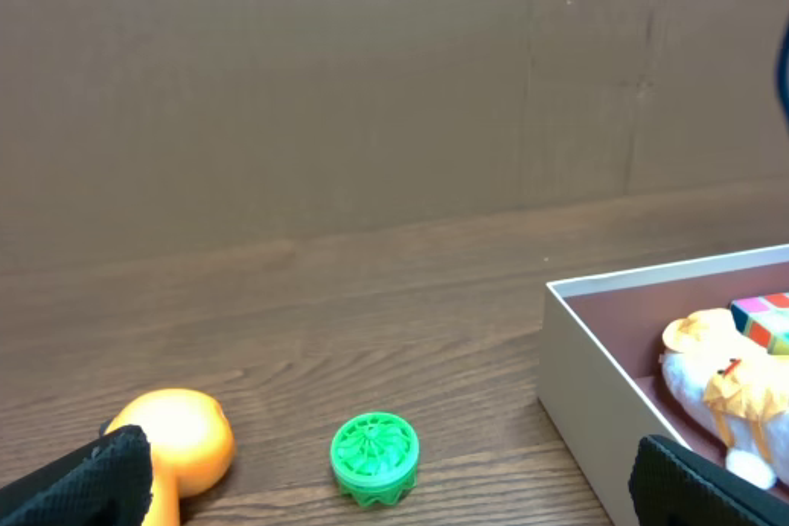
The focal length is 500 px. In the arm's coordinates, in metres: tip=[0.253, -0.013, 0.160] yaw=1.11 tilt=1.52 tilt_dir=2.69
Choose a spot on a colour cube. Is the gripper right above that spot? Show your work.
Colour cube: pixel (780, 319)
Where the gripper would land: below the picture
Offset right in the picture ≈ 0.230 m
Offset up in the picture ≈ 0.184 m
Picture right, in the arm's axes = (cos(yaw), sin(yaw)) = (cos(1.11), sin(1.11)) = (0.445, 0.896)
Picture up, in the arm's axes = (-sin(yaw), cos(yaw)) = (-0.896, 0.445)
Move = offset right * picture right + offset up * picture up = 0.230 * (0.445, 0.896) + 0.184 * (-0.896, 0.445) = (-0.063, 0.288) m
Goal = tip + move = (0.253, -0.013) + (-0.063, 0.288) = (0.190, 0.275) m
Length of the move = sqrt((-0.063)^2 + 0.288^2) = 0.295 m
Lined up (within 0.02 m)? 0.295 >= 0.02, so no
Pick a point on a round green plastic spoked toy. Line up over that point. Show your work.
Round green plastic spoked toy: pixel (373, 442)
Where the gripper would land: below the picture
Offset right in the picture ≈ -0.022 m
Offset up in the picture ≈ 0.137 m
Picture right, in the arm's axes = (cos(yaw), sin(yaw)) = (cos(1.11), sin(1.11)) = (0.445, 0.896)
Picture up, in the arm's axes = (-sin(yaw), cos(yaw)) = (-0.896, 0.445)
Move = offset right * picture right + offset up * picture up = -0.022 * (0.445, 0.896) + 0.137 * (-0.896, 0.445) = (-0.133, 0.041) m
Goal = tip + move = (0.253, -0.013) + (-0.133, 0.041) = (0.120, 0.028) m
Length of the move = sqrt((-0.133)^2 + 0.041^2) = 0.139 m
Lined up before the move (within 0.02 m)? 0.139 >= 0.02, so no
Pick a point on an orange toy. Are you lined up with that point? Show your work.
Orange toy: pixel (177, 413)
Where the gripper would land: below the picture
Offset right in the picture ≈ -0.129 m
Offset up in the picture ≈ 0.136 m
Picture right, in the arm's axes = (cos(yaw), sin(yaw)) = (cos(1.11), sin(1.11)) = (0.445, 0.896)
Picture up, in the arm's axes = (-sin(yaw), cos(yaw)) = (-0.896, 0.445)
Move = offset right * picture right + offset up * picture up = -0.129 * (0.445, 0.896) + 0.136 * (-0.896, 0.445) = (-0.179, -0.055) m
Goal = tip + move = (0.253, -0.013) + (-0.179, -0.055) = (0.074, -0.068) m
Length of the move = sqrt((-0.179)^2 + (-0.055)^2) = 0.187 m
Lined up (within 0.02 m)? 0.187 >= 0.02, so no
